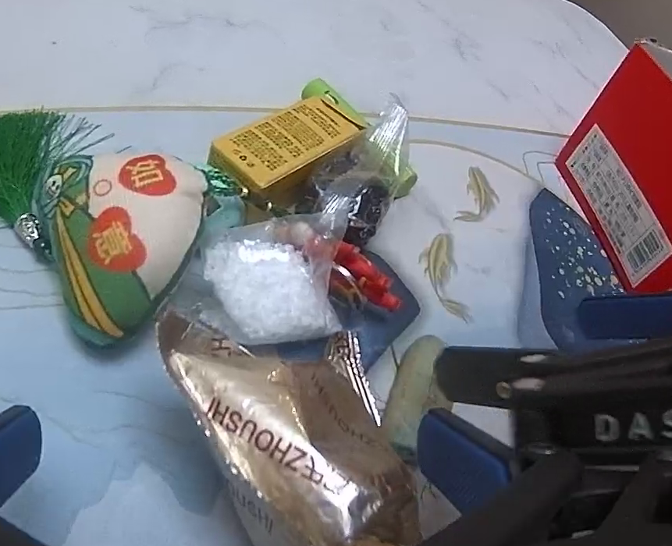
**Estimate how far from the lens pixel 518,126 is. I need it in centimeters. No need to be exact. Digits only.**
40

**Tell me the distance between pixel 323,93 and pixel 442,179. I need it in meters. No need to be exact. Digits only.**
0.08

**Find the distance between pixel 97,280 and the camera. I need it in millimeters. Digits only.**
182

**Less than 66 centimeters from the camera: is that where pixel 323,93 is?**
yes

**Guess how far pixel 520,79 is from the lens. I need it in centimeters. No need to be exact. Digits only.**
45

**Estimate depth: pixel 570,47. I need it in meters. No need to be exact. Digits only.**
0.54

